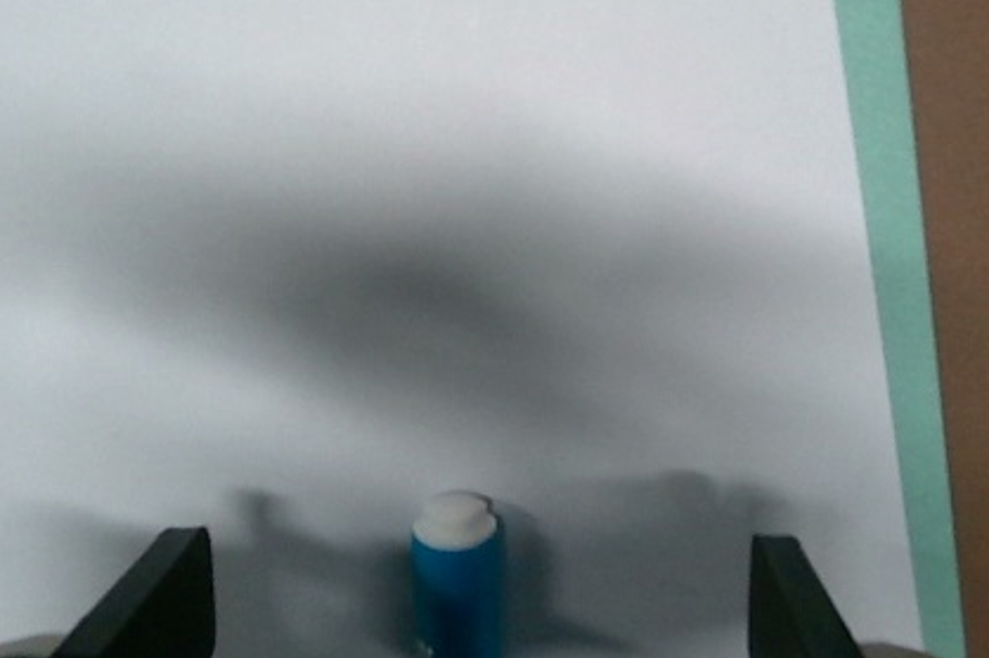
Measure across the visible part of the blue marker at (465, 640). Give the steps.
Real size ≈ 1.6 cm
Endpoints: (417, 640), (502, 640)
Apparent size = 502 - 417 = 85 px
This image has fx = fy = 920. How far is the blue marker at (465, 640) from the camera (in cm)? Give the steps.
Distance = focal length * real size / apparent size = 920 * 1.6 / 85 = 17.3 cm
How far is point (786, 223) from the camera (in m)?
0.174
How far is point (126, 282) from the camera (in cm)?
17.0
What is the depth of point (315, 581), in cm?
17.6
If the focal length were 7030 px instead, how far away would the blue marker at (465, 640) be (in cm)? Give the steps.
Distance = focal length * real size / apparent size = 7030 * 1.6 / 85 = 132.3 cm
